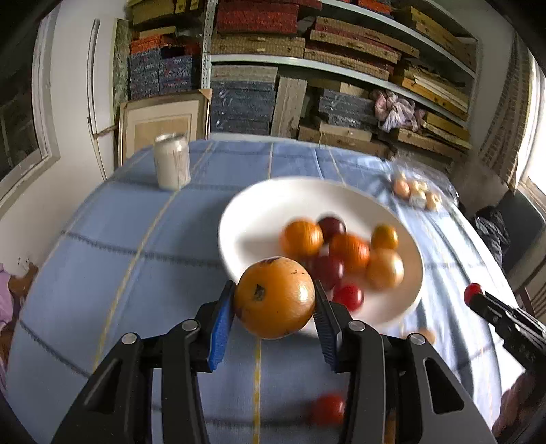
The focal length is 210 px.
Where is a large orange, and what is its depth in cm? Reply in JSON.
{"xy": [273, 299], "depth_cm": 9.2}
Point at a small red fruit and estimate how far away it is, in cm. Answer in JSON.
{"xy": [328, 409], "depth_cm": 10.9}
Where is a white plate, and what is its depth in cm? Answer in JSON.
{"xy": [255, 218], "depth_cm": 27.5}
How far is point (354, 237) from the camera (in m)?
0.21
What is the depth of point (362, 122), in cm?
110.7
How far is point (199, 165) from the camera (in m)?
0.41
